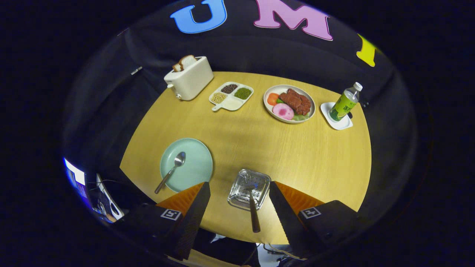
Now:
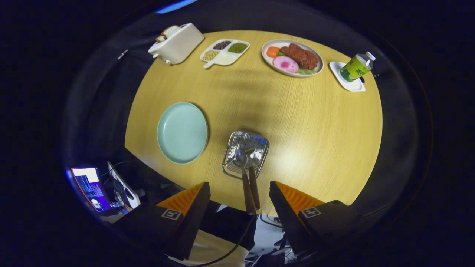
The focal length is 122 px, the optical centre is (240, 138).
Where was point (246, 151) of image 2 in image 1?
[247, 187]
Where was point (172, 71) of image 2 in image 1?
[181, 106]
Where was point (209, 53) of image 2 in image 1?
[217, 96]
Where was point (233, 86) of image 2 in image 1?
[238, 131]
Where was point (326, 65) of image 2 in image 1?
[318, 108]
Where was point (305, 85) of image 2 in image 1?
[299, 129]
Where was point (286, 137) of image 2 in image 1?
[283, 176]
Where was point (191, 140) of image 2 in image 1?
[194, 176]
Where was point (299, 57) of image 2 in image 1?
[295, 104]
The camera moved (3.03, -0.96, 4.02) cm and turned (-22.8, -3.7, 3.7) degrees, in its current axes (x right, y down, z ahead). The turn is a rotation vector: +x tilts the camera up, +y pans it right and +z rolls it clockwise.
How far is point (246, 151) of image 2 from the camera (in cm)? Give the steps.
In image 1: (247, 187)
Lens distortion: too large to triangulate
Estimated depth ≈ 28.8 cm
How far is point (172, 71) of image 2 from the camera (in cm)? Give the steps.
In image 1: (181, 106)
Lens distortion: too large to triangulate
Estimated depth ≈ 39.1 cm
